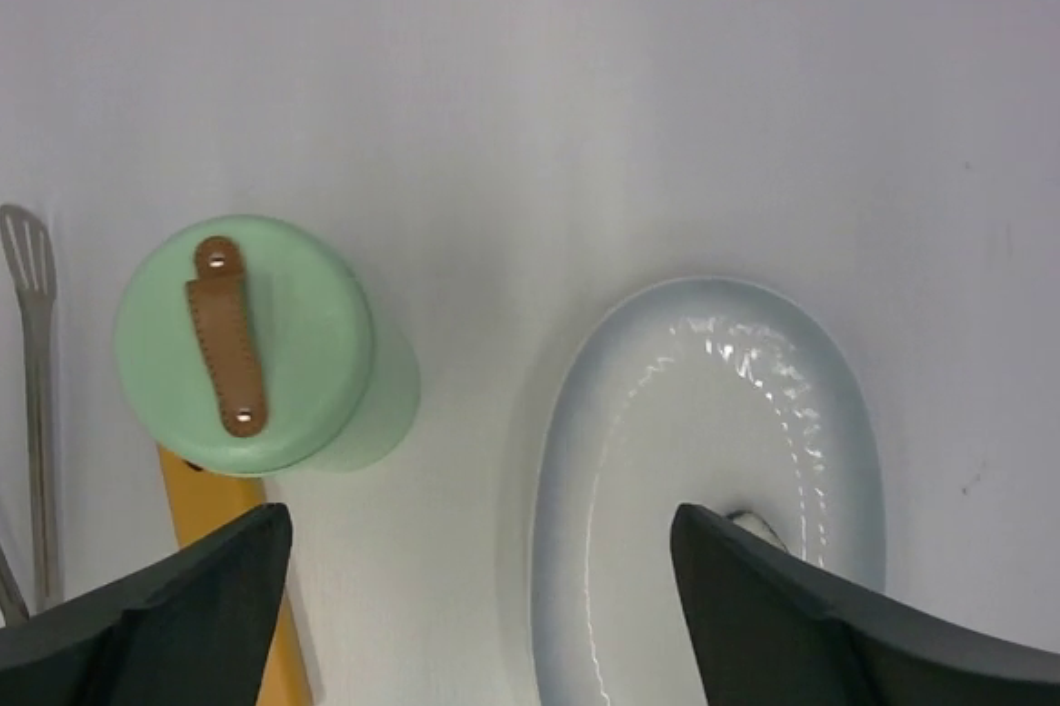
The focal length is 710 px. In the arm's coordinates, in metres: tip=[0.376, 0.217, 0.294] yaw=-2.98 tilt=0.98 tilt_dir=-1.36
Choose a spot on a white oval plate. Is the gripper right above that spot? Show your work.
White oval plate: pixel (706, 394)
Spot straight below the gripper: (525, 515)
Gap right in the image ≈ 0.108 m
Gap up in the image ≈ 0.070 m
Image right, in the arm's axes = (cos(yaw), sin(yaw)) = (cos(-2.98), sin(-2.98)) = (-0.987, -0.161)
Image up, in the arm's axes = (-sin(yaw), cos(yaw)) = (0.161, -0.987)
Move = gap right × image right + gap up × image up = 0.108 × (-0.987, -0.161) + 0.070 × (0.161, -0.987) = (-0.095, -0.086) m
Target = tip + move = (0.376, 0.217) + (-0.095, -0.086) = (0.281, 0.131) m
Distance to move = √((-0.095)² + (-0.086)²) = 0.128 m
Lined up (within 0.02 m)? 0.128 ≥ 0.02, so no
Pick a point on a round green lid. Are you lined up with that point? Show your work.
Round green lid: pixel (304, 296)
Spot straight below the gripper: (525, 515)
Gap right in the image ≈ -0.081 m
Gap up in the image ≈ 0.088 m
Image right, in the arm's axes = (cos(yaw), sin(yaw)) = (cos(-2.98), sin(-2.98)) = (-0.987, -0.161)
Image up, in the arm's axes = (-sin(yaw), cos(yaw)) = (0.161, -0.987)
Move = gap right × image right + gap up × image up = -0.081 × (-0.987, -0.161) + 0.088 × (0.161, -0.987) = (0.094, -0.074) m
Target = tip + move = (0.376, 0.217) + (0.094, -0.074) = (0.470, 0.143) m
Distance to move = √(0.094² + (-0.074)²) = 0.120 m
Lined up (within 0.02 m)? 0.120 ≥ 0.02, so no
